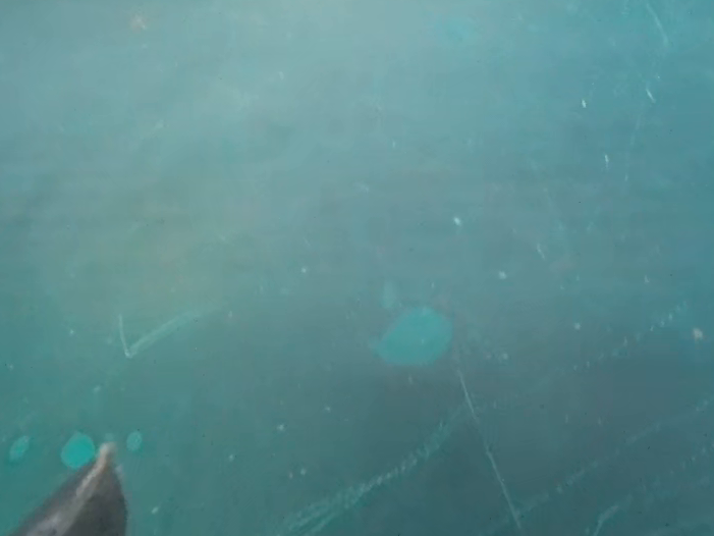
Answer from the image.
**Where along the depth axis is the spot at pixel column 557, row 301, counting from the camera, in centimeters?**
The depth is 20.6 centimeters.

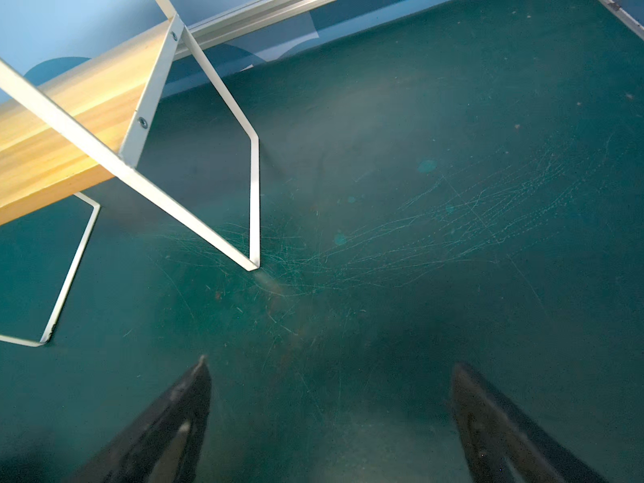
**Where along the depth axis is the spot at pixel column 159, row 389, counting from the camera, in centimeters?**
The depth is 26.6 centimeters.

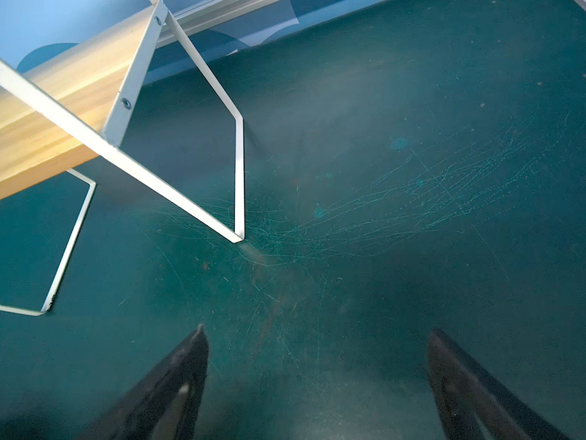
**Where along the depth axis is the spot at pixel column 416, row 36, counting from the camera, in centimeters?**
The depth is 35.3 centimeters.

